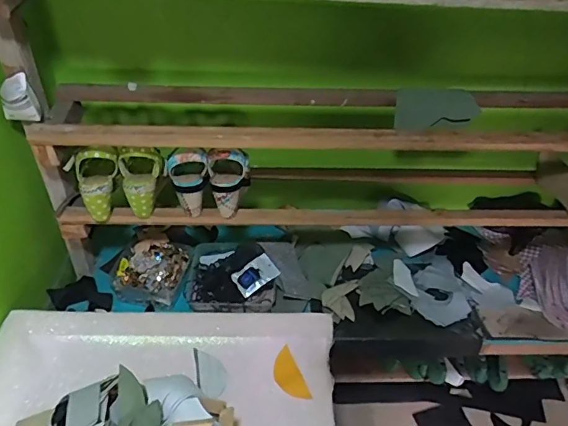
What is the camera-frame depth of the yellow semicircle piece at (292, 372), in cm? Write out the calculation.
Opposite edges: (284, 345), (311, 398)
True size across the view ≈ 10.8 cm
Apparent size = sqrt((311 - 284)^2 + (398 - 345)^2) = 59 px
Focal length ≈ 490 px
Distance from the camera = focal length * true size / apparent size = 490 * 10.8 / 59 = 89.7 cm
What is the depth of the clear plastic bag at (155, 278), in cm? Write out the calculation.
Opposite edges: (110, 272), (185, 272)
True size across the view ≈ 17.9 cm
Apparent size = 185 - 110 = 75 px
Distance from the camera = focal length * true size / apparent size = 490 * 17.9 / 75 = 116.9 cm
